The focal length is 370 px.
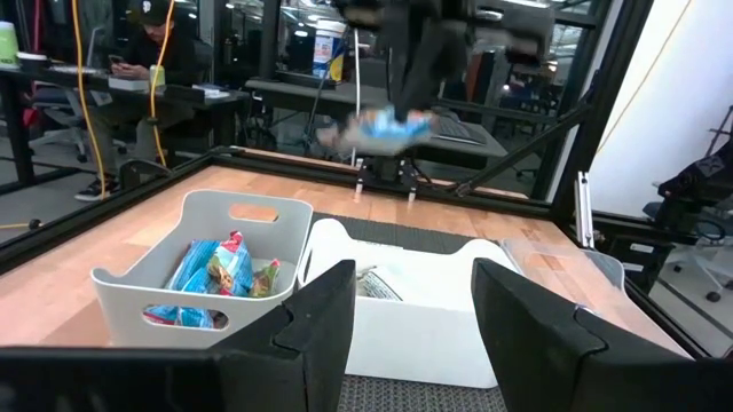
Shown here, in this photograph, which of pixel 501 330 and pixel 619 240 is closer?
pixel 501 330

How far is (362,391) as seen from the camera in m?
0.308

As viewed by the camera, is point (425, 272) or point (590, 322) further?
point (425, 272)

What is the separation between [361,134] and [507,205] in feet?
2.119

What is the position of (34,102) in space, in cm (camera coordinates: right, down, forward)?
(-239.9, -77.3, 262.3)

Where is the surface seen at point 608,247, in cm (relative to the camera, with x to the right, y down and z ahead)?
(52.7, 8.3, 80.9)

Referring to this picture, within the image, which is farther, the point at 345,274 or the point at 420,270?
the point at 420,270

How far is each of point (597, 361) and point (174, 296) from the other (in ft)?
0.821

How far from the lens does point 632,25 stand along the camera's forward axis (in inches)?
25.29

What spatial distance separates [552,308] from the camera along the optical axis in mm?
70

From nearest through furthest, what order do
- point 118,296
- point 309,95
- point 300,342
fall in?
point 300,342, point 118,296, point 309,95

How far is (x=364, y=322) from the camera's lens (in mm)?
301

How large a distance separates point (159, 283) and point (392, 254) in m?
0.238

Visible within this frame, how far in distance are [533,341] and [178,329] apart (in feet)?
0.839

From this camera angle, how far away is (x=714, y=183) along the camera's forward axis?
73.5cm

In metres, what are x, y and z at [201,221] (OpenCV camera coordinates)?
(-0.188, 0.013, 0.411)

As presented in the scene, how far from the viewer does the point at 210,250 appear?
389mm

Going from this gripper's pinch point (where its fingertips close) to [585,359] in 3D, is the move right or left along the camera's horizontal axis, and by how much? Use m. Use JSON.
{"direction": "right", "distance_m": 0.022}

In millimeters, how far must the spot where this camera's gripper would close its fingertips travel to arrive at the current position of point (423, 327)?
204

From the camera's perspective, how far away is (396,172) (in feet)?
2.776

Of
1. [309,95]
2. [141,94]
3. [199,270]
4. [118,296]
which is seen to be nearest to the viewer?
[118,296]

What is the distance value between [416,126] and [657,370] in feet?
0.901

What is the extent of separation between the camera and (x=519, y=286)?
8.1cm

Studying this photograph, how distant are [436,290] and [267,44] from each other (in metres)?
1.025

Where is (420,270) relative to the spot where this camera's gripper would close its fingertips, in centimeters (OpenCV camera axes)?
(5.0, 5.2, 32.6)

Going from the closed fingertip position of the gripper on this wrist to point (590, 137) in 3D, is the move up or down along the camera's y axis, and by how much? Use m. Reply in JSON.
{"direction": "up", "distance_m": 0.162}

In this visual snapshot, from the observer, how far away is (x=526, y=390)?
2.84 inches
